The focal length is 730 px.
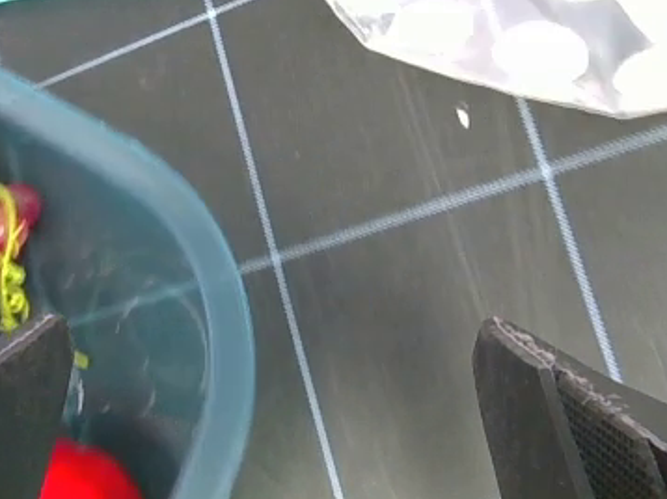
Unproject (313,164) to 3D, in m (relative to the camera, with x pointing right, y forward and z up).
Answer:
(-0.008, 0.284, 0.033)

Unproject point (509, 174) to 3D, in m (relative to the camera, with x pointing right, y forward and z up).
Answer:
(0.063, 0.268, 0.027)

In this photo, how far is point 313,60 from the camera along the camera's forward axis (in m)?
0.289

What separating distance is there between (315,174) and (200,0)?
9.2cm

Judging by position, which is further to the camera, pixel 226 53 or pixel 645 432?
pixel 226 53

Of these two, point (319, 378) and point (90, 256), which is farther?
point (90, 256)

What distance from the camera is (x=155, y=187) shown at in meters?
0.209

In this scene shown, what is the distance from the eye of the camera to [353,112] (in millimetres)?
283

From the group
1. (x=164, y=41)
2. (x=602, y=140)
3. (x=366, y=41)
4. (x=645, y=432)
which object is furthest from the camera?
(x=164, y=41)

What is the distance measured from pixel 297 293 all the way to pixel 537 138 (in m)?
0.104

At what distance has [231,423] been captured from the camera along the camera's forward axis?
0.197 metres

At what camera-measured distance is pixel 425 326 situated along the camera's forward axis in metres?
0.268

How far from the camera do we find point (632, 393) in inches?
4.18

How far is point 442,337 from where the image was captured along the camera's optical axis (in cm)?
26.6

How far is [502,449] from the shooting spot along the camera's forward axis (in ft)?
0.445

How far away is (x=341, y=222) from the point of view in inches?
10.98

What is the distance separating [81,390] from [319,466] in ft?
0.341

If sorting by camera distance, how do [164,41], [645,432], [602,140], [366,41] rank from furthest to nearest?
1. [164,41]
2. [366,41]
3. [602,140]
4. [645,432]

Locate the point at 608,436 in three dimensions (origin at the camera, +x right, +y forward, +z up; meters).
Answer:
(0.034, 0.093, -0.023)

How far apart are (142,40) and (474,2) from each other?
0.451 ft

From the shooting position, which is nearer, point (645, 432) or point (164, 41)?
point (645, 432)

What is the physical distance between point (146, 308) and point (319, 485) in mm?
97
